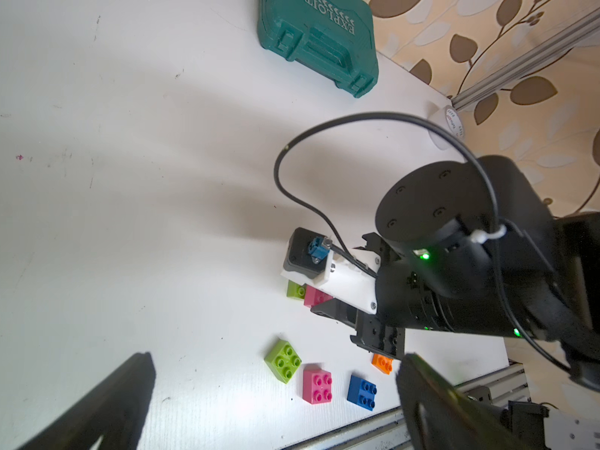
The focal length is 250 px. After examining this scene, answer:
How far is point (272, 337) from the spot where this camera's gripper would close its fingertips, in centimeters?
23.5

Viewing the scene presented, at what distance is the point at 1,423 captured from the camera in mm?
168

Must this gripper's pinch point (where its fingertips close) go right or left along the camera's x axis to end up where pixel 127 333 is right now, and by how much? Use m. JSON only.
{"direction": "left", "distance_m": 0.158}

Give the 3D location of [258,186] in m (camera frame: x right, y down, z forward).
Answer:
(-0.060, -0.051, 0.350)

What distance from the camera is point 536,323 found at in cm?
17.3

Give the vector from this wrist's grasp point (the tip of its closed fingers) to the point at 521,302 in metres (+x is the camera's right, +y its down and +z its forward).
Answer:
(0.146, -0.005, 0.075)

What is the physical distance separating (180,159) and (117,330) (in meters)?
0.18

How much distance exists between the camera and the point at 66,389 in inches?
7.61

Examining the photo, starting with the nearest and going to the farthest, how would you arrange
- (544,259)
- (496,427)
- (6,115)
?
1. (496,427)
2. (544,259)
3. (6,115)

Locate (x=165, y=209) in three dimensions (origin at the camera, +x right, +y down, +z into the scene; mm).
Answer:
(-154, -16, 271)

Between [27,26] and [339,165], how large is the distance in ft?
1.40

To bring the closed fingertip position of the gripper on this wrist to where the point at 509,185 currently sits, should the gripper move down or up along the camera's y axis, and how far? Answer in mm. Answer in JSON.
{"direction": "up", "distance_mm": 71}

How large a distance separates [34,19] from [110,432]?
0.38m

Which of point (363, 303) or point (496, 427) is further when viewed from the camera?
point (363, 303)

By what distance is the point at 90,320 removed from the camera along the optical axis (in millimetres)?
212

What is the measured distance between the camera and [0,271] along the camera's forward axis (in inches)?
7.22

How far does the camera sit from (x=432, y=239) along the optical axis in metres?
0.16

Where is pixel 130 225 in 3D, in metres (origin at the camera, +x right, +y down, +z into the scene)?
(-0.180, 0.001, 0.247)

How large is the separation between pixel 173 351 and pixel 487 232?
0.28 m

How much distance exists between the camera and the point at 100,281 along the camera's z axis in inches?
8.75

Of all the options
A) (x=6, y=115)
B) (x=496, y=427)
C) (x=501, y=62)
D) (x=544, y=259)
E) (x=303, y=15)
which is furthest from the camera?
(x=501, y=62)

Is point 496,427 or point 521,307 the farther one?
point 521,307

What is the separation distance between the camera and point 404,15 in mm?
594

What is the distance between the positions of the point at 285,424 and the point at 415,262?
25.3cm

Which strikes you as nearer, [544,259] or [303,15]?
[544,259]

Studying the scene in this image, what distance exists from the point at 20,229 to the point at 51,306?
7.0 cm

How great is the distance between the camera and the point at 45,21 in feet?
0.78
